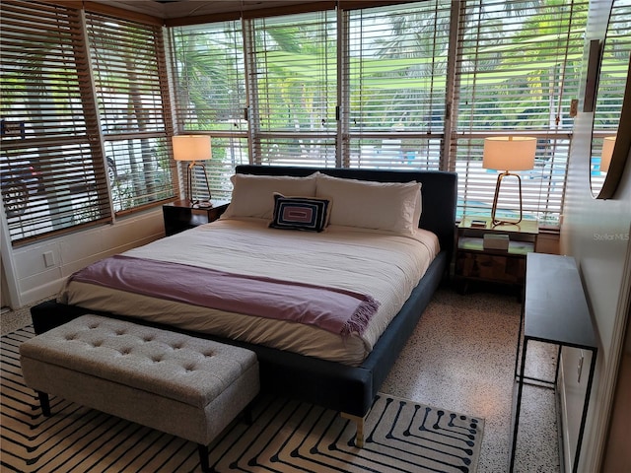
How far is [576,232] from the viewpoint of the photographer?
2.52m

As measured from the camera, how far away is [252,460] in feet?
6.43

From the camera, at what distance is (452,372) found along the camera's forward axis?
2586 mm

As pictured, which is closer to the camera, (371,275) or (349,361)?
(349,361)

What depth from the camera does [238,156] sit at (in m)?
4.86

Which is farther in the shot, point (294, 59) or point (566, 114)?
point (294, 59)

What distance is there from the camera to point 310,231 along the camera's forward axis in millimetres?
3521

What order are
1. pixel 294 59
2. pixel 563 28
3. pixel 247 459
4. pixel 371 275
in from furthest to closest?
pixel 294 59
pixel 563 28
pixel 371 275
pixel 247 459

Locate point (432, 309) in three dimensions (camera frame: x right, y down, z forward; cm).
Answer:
(91, 57, 343)

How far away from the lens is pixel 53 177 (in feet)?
12.3

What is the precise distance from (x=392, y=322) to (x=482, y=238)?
1855 millimetres

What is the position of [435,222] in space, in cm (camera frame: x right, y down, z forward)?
(101, -12, 372)

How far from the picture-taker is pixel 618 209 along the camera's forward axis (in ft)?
4.48

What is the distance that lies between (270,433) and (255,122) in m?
3.35

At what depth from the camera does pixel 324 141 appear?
438 centimetres

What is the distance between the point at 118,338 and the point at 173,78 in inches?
144

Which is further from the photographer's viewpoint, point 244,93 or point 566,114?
point 244,93

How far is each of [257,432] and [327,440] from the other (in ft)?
1.13

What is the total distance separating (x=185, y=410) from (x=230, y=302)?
601mm

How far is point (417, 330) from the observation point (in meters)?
3.09

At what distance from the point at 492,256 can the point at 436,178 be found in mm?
771

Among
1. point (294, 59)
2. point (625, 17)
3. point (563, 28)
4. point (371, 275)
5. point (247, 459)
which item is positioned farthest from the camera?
point (294, 59)

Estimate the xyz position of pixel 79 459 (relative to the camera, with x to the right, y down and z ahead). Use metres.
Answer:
(-1.05, 1.00, 1.97)
